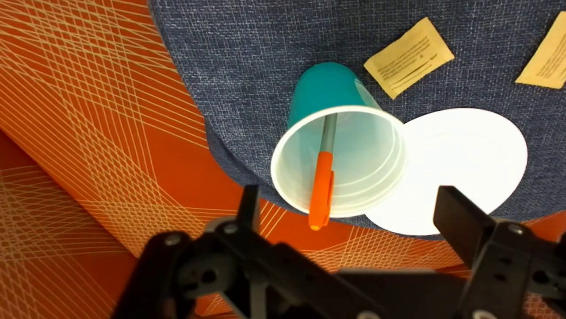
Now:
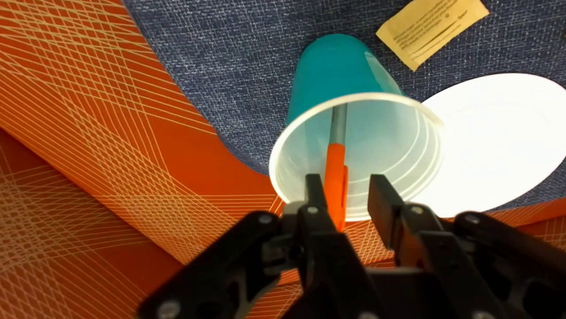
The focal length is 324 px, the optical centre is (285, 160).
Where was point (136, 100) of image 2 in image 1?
[135, 109]
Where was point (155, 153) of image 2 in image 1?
[146, 162]
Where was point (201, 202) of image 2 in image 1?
[185, 214]
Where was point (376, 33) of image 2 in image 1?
[364, 64]
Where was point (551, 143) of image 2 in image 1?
[505, 172]
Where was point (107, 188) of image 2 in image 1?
[93, 193]
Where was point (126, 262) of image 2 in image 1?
[102, 270]
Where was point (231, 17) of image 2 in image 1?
[244, 40]
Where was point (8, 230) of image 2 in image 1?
out of view
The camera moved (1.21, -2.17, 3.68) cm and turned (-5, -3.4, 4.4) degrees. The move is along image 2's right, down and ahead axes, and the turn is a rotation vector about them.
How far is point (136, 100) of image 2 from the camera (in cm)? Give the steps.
In image 1: (135, 109)
Lens distortion: small
With the camera's turn undone = (135, 109) rotated by (5, 3.4, -4.4) degrees = (151, 92)
Shift in x = 151 − 136 = 15 px
Pixels from centre = 151 − 285 = -134 px
Depth = (focal length × move right − pixels from centre × move ahead) / shift = (324 × 1.21 − (-134) × 3.68) / 15 = (392.04 − (-493.12)) / 15 = 885.16 / 15 = 59.0 cm
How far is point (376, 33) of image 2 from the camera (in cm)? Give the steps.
In image 1: (364, 64)
Lens distortion: small
With the camera's turn undone = (364, 64) rotated by (5, 3.4, -4.4) degrees = (378, 24)
Shift in y = 24 − 33 = -9 px, too small to triangulate
Depth by eye ≈ 24.7 cm
